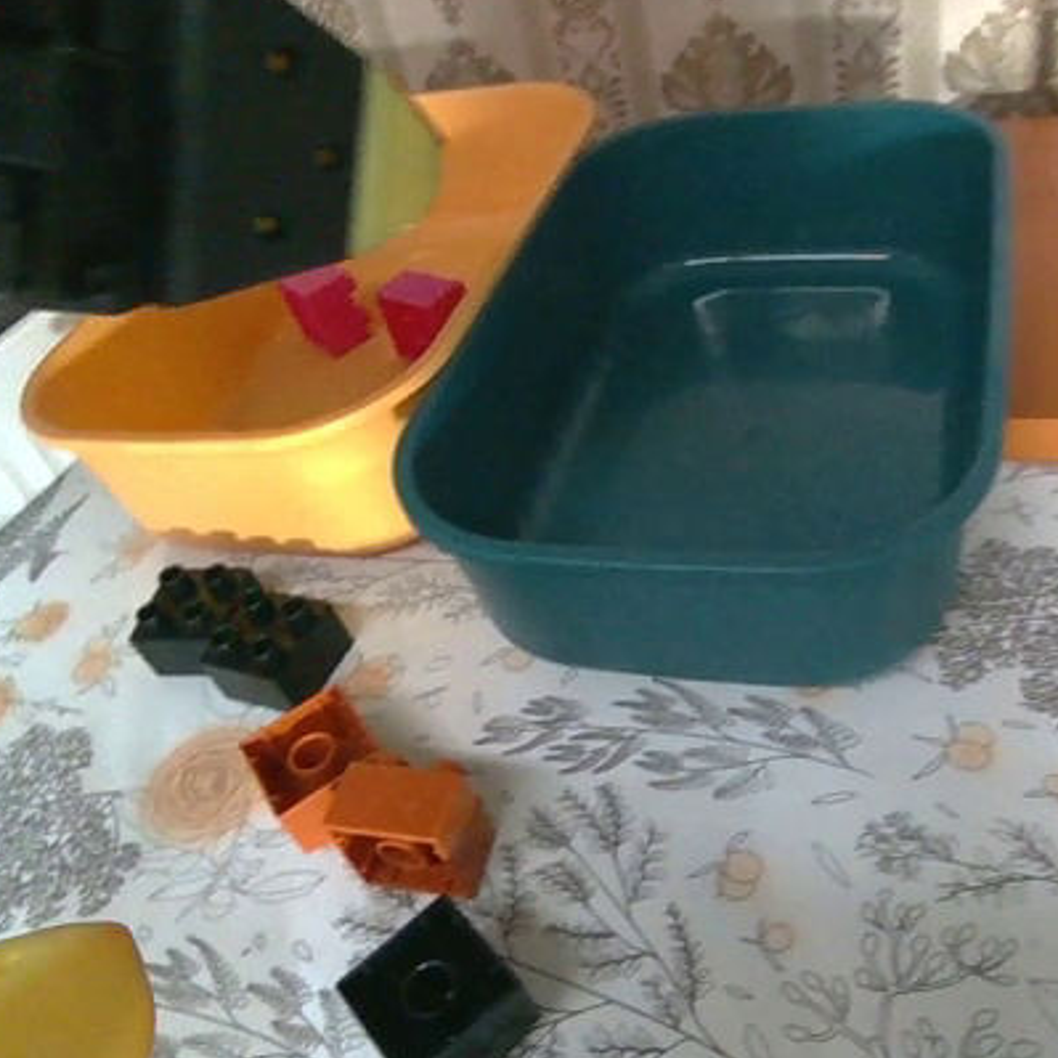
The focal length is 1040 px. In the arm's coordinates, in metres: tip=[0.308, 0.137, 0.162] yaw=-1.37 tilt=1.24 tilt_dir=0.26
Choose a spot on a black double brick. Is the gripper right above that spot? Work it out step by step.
Black double brick: pixel (239, 632)
Spot straight below the gripper: below the picture
Offset right in the picture ~ -0.151 m
Offset up in the picture ~ 0.178 m
Picture right, in the arm's axes = (cos(yaw), sin(yaw)) = (cos(-1.37), sin(-1.37)) = (0.199, -0.980)
Picture up, in the arm's axes = (-sin(yaw), cos(yaw)) = (0.980, 0.199)
Move = offset right * picture right + offset up * picture up = -0.151 * (0.199, -0.980) + 0.178 * (0.980, 0.199) = (0.144, 0.183) m
New position = tip + move = (0.308, 0.137) + (0.144, 0.183) = (0.452, 0.320) m
Distance to move = sqrt(0.144**2 + 0.183**2) = 0.233 m
Lined up (within 0.02 m)? 0.233 >= 0.02, so no
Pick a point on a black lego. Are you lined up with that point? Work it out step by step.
Black lego: pixel (438, 995)
Spot straight below the gripper: below the picture
Offset right in the picture ~ -0.072 m
Offset up in the picture ~ 0.058 m
Picture right, in the arm's axes = (cos(yaw), sin(yaw)) = (cos(-1.37), sin(-1.37)) = (0.199, -0.980)
Picture up, in the arm's axes = (-sin(yaw), cos(yaw)) = (0.980, 0.199)
Move = offset right * picture right + offset up * picture up = -0.072 * (0.199, -0.980) + 0.058 * (0.980, 0.199) = (0.043, 0.082) m
New position = tip + move = (0.308, 0.137) + (0.043, 0.082) = (0.351, 0.219) m
Distance to move = sqrt(0.043**2 + 0.082**2) = 0.093 m
Lined up (within 0.02 m)? 0.093 >= 0.02, so no
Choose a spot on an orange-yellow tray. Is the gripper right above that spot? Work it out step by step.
Orange-yellow tray: pixel (192, 407)
Spot straight below the gripper: below the picture
Offset right in the picture ~ -0.208 m
Offset up in the picture ~ 0.311 m
Picture right, in the arm's axes = (cos(yaw), sin(yaw)) = (cos(-1.37), sin(-1.37)) = (0.199, -0.980)
Picture up, in the arm's axes = (-sin(yaw), cos(yaw)) = (0.980, 0.199)
Move = offset right * picture right + offset up * picture up = -0.208 * (0.199, -0.980) + 0.311 * (0.980, 0.199) = (0.263, 0.266) m
New position = tip + move = (0.308, 0.137) + (0.263, 0.266) = (0.571, 0.403) m
Distance to move = sqrt(0.263**2 + 0.266**2) = 0.374 m
Lined up (within 0.02 m)? 0.374 >= 0.02, so no
